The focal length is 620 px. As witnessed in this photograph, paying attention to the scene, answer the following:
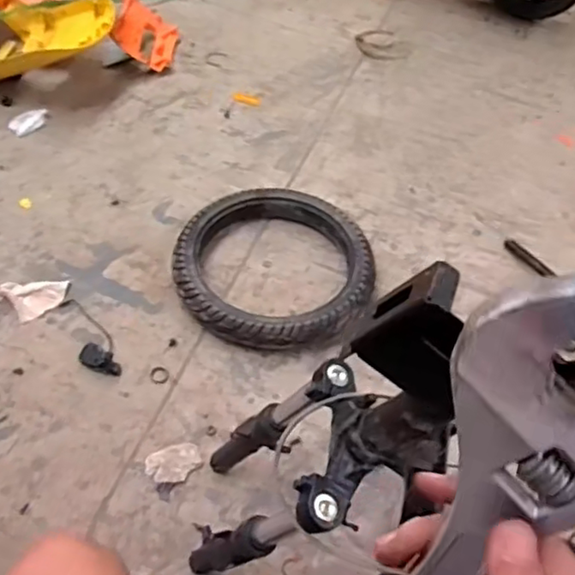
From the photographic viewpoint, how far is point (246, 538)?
71.4 cm

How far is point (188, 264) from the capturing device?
112.2cm

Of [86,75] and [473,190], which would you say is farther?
[86,75]

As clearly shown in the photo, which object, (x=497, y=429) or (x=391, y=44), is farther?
(x=391, y=44)

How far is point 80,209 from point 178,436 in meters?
0.540

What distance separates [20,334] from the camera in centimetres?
107.3

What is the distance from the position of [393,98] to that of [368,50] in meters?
0.231

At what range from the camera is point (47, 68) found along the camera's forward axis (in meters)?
1.498

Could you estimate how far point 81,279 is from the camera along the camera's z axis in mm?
1157

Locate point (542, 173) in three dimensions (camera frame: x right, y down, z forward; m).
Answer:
(0.564, -0.256, 1.397)

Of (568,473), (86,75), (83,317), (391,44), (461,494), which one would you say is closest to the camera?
(568,473)

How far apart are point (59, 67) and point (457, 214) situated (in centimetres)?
101.5

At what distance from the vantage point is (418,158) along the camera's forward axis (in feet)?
4.713

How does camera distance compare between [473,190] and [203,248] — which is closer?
[203,248]

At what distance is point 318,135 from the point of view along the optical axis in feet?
4.760

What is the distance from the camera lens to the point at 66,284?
1.145m

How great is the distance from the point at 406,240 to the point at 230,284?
0.374 meters

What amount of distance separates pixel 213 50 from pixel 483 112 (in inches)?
28.16

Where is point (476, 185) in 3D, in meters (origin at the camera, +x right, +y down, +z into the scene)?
(0.415, -0.227, 1.381)

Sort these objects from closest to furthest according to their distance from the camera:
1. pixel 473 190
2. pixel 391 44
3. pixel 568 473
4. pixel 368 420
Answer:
pixel 568 473
pixel 368 420
pixel 473 190
pixel 391 44

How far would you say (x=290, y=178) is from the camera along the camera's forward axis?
1371mm

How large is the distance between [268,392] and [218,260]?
30.6cm

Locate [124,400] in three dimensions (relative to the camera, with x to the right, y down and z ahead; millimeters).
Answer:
(-267, 183, 1014)
